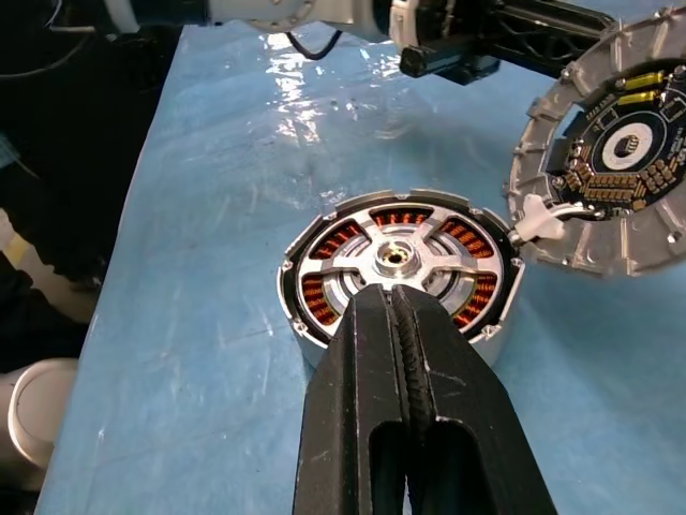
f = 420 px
Estimate the camera's range to pixel (x=292, y=187). I need it in mm. Digits only.
=> 289
Who is nearer to the camera, pixel (x=572, y=55) or pixel (x=662, y=454)?
=> pixel (x=662, y=454)
What depth does the camera see pixel (x=571, y=50) at, in mm? Digits only.
=> 181
Compute the depth of pixel (x=518, y=292) in camera coordinates. I need it in mm. Digits only.
=> 151
